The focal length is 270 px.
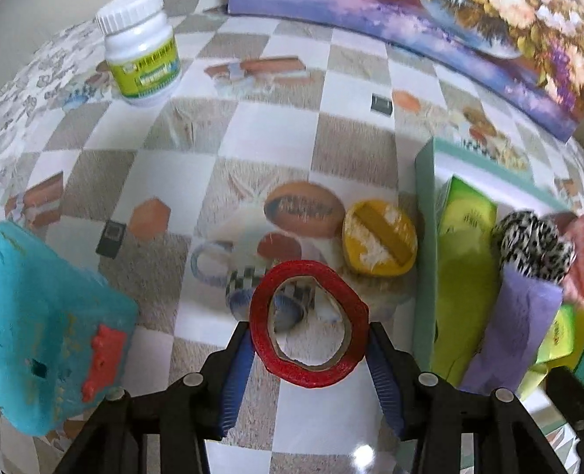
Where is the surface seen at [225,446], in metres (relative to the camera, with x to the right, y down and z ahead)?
(-0.041, 0.121, 0.119)

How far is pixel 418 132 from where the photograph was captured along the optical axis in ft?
0.69

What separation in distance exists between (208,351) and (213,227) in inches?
2.94

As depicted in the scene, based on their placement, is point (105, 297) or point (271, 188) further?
point (271, 188)

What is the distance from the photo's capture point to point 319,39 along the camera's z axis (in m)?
0.24

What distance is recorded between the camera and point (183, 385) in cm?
6.9

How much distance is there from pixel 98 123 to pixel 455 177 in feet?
0.99

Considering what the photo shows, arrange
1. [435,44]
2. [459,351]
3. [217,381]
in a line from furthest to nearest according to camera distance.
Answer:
[435,44]
[459,351]
[217,381]

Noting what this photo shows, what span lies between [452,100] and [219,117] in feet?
0.81

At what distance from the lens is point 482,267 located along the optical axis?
0.460ft

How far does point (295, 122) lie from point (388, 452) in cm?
24.6

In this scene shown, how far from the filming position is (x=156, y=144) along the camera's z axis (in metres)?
0.18

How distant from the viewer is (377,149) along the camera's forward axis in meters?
0.20

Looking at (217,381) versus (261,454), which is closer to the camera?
(217,381)

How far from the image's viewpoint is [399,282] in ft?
0.53

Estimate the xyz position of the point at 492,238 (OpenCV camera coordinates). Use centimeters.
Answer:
(13.7, -0.2, 14.9)

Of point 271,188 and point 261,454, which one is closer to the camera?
point 261,454

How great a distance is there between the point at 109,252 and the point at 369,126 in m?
0.22

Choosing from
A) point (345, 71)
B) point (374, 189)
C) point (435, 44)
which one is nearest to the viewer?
point (374, 189)

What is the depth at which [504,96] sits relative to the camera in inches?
10.57

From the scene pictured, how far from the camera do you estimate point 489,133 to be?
229 mm

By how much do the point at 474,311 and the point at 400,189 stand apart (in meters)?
0.10

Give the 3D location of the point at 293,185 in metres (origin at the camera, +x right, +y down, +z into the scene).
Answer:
(0.001, -0.035, 0.178)
